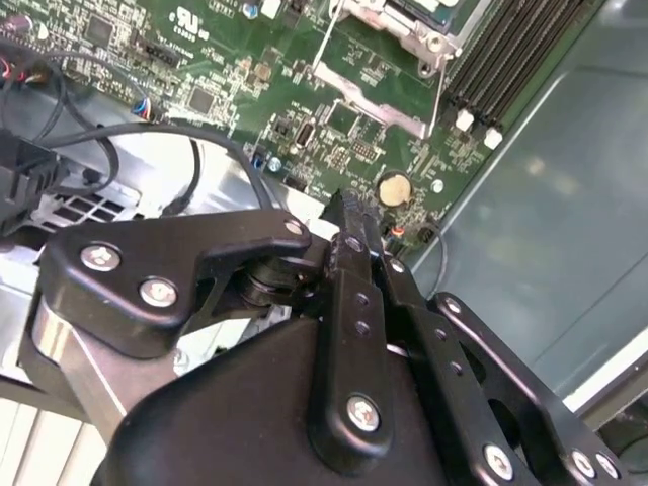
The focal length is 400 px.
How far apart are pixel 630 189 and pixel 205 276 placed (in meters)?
0.158

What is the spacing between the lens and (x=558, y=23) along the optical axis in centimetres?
20.8

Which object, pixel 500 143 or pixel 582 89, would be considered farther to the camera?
pixel 500 143

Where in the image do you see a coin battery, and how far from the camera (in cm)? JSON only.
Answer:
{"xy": [394, 186], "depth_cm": 24.2}

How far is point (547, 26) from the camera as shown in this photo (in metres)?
0.208

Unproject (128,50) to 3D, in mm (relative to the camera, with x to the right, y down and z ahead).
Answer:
(-101, -100, 207)

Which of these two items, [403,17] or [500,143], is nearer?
[403,17]

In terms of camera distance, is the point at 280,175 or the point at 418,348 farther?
the point at 280,175

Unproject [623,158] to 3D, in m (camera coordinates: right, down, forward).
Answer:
(0.121, -0.033, 0.159)

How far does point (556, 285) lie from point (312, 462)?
14.1 centimetres

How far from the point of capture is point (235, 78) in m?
0.216

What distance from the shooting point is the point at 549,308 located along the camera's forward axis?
0.514 feet

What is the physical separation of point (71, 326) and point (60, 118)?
20.2 centimetres

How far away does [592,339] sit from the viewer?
13.0cm

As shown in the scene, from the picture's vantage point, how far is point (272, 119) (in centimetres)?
22.7

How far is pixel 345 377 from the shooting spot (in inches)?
2.63

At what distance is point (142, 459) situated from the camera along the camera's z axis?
0.048 metres

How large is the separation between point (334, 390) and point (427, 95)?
200 millimetres
